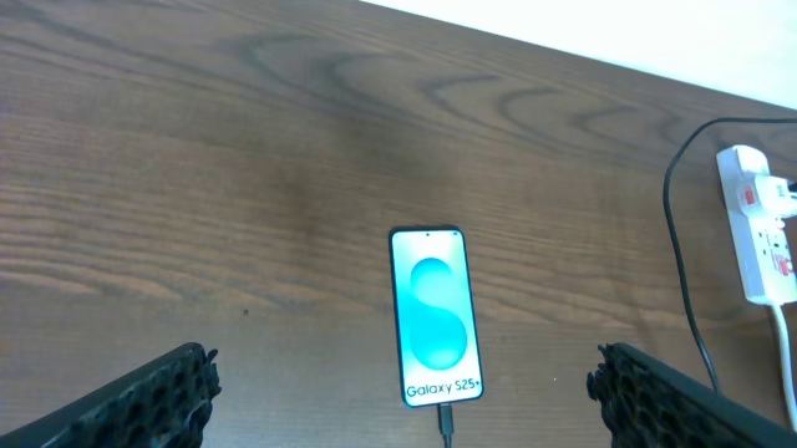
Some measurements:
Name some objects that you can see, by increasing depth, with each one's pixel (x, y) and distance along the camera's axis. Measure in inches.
- black charging cable: [443, 410]; 13.8 in
- smartphone: [436, 332]; 14.4 in
- white power strip: [757, 202]; 18.8 in

